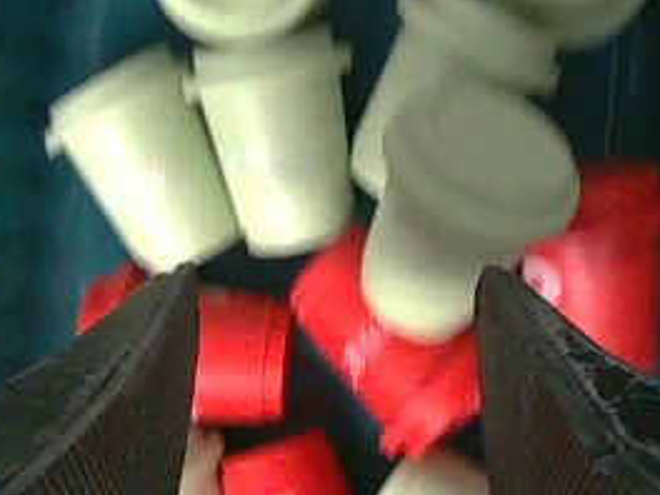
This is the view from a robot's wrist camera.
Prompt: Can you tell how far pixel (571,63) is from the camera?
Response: 21.5 cm

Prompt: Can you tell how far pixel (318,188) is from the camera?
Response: 20.4 cm

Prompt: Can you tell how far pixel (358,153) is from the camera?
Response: 20.5 cm

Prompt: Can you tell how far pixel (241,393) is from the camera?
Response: 21.1 cm

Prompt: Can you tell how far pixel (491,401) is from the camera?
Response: 13.4 cm

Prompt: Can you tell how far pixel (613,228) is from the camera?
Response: 18.6 cm

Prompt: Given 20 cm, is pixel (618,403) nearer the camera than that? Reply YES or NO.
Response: YES

